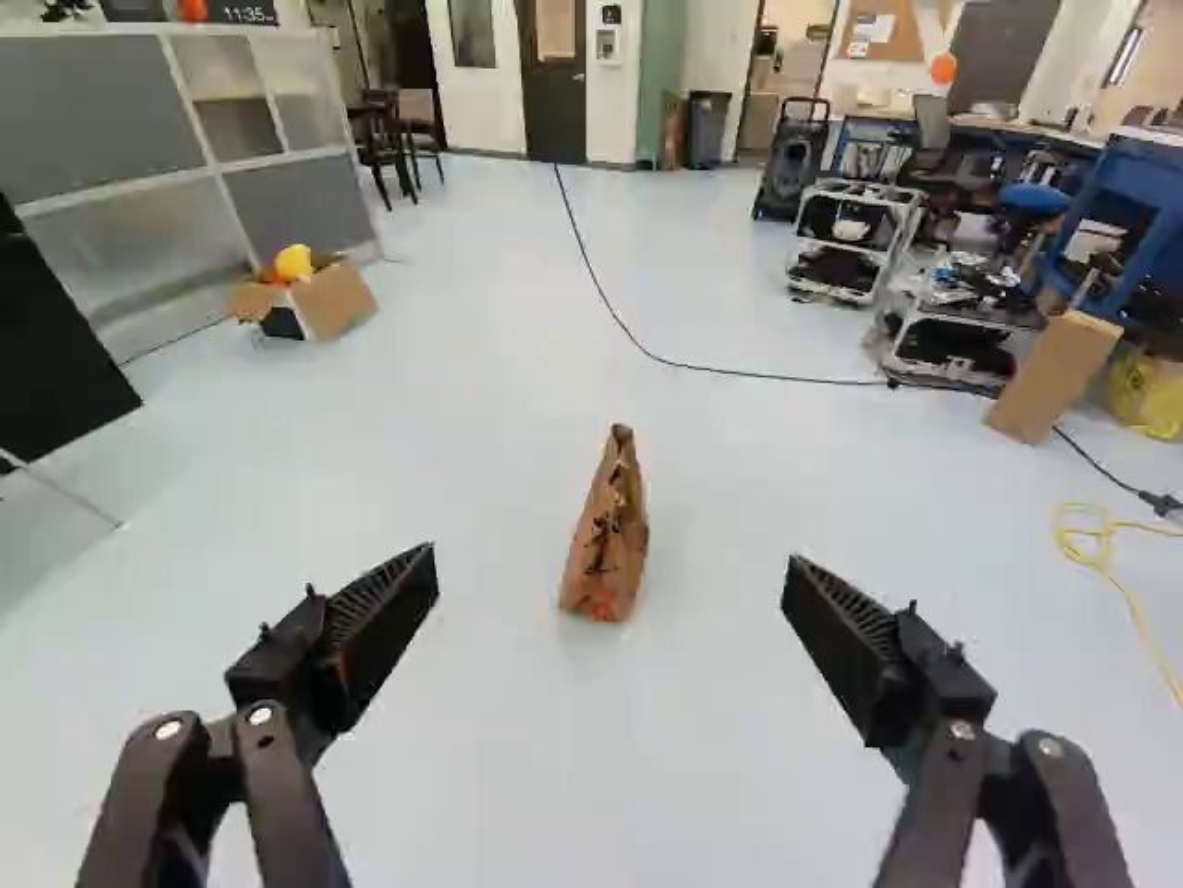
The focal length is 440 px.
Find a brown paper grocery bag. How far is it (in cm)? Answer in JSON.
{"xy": [609, 541], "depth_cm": 97.3}
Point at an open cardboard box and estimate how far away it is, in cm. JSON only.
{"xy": [335, 302], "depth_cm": 213.3}
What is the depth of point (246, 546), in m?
1.227
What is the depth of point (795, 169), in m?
3.902
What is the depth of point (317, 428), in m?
1.639
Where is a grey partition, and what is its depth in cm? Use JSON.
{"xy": [109, 230], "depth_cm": 174.6}
